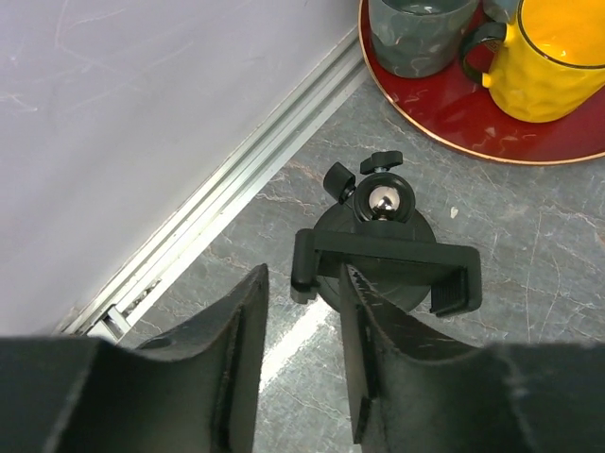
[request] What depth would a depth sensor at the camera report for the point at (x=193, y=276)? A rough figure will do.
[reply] approximately 350 millimetres
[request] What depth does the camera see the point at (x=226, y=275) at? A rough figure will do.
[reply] approximately 346 millimetres
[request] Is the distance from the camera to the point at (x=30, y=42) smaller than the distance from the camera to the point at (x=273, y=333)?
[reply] yes
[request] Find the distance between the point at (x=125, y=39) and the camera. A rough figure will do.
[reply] approximately 238 millimetres
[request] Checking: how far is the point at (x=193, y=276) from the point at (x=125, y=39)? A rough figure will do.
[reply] approximately 204 millimetres
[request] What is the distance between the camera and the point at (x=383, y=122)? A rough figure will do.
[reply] approximately 356 millimetres
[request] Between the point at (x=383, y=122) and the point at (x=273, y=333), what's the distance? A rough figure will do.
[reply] approximately 223 millimetres
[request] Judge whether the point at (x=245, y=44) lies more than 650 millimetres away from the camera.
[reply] no
